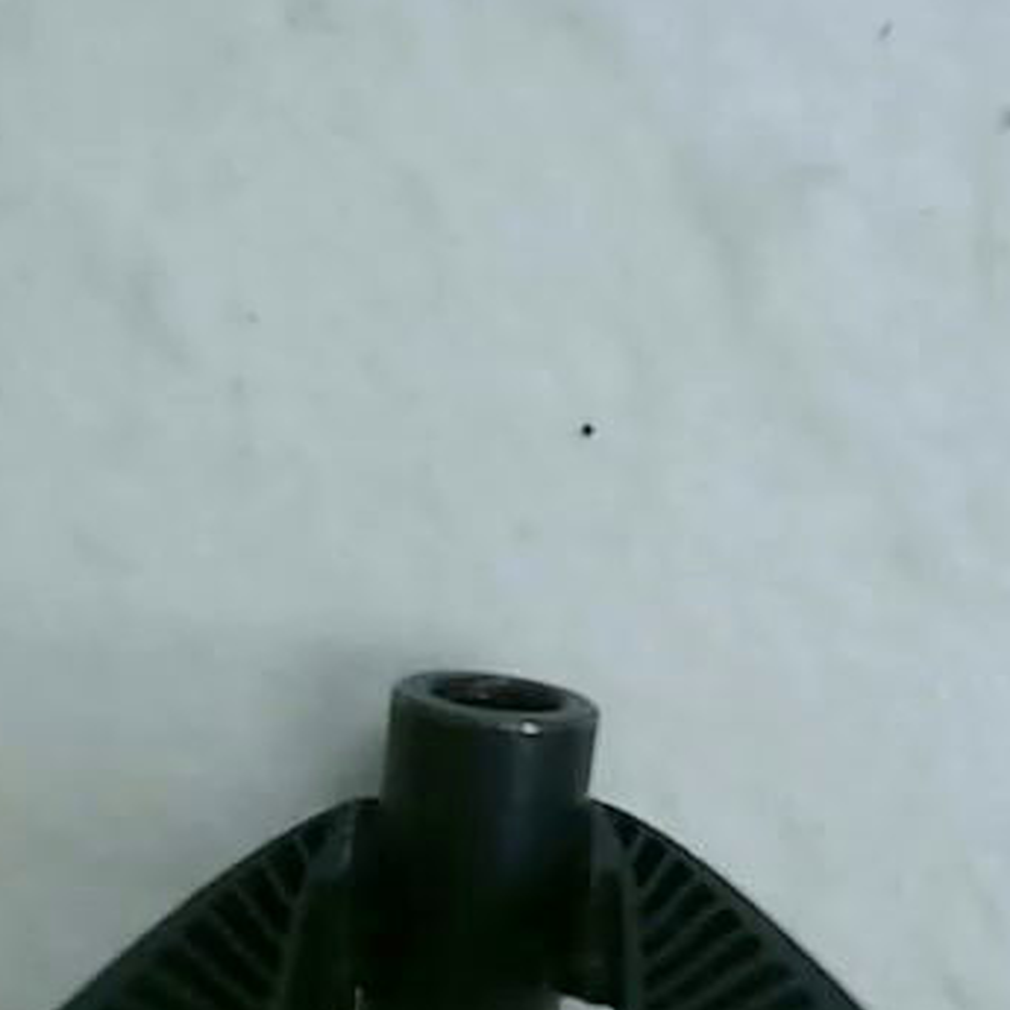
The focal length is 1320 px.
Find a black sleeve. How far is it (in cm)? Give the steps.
Position in the image: (482, 920)
Edge pixels: (370, 876), (571, 901)
Size in pixels = sqrt((571 - 370)^2 + (901 - 876)^2) = 203 px
Real size ≈ 1.8 cm
Distance from the camera = focal length * real size / size in pixels = 1320 * 1.8 / 203 = 11.7 cm
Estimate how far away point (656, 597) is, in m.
0.13
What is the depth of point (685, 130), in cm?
12.7
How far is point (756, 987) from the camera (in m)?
0.10
